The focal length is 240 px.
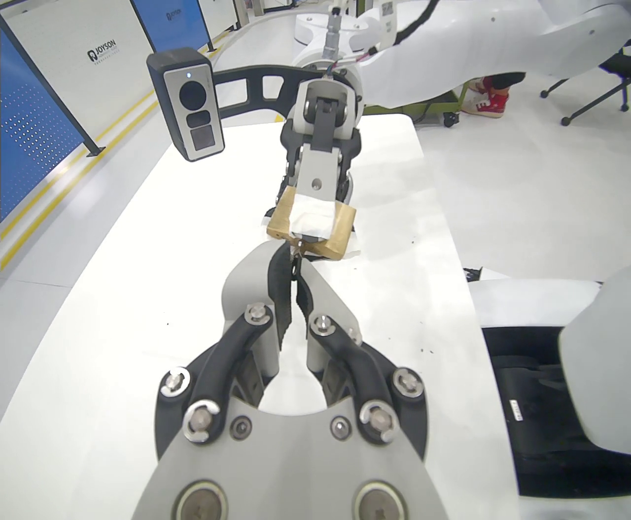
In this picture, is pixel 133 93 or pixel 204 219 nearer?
pixel 204 219

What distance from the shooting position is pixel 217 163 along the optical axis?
0.514m

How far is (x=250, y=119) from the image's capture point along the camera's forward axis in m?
1.966

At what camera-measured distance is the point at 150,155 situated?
183.6 centimetres

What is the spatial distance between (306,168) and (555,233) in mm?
1525

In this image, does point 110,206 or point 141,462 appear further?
point 110,206

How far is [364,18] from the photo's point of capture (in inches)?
8.69

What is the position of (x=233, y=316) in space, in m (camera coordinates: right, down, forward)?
(-0.025, 0.021, 0.090)

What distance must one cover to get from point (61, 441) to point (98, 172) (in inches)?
88.03

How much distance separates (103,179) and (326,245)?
2.272m

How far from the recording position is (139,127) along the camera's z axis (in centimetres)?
215.2

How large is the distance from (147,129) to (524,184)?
2900mm

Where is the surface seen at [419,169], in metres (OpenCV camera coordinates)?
(0.221, -0.170, 0.422)

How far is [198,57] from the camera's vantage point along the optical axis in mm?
139

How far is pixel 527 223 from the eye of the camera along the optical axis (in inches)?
42.59

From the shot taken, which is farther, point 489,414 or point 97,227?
point 97,227

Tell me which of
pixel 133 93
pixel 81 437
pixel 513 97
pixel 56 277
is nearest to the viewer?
pixel 81 437

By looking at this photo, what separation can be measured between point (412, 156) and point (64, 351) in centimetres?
65.2

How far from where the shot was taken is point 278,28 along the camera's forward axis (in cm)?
367.3

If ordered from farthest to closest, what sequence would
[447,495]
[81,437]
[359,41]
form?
[81,437], [359,41], [447,495]

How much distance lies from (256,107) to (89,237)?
1713 millimetres

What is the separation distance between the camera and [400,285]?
0.302 metres

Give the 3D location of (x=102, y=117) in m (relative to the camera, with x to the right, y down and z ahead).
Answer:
(-1.777, -1.314, 2.002)
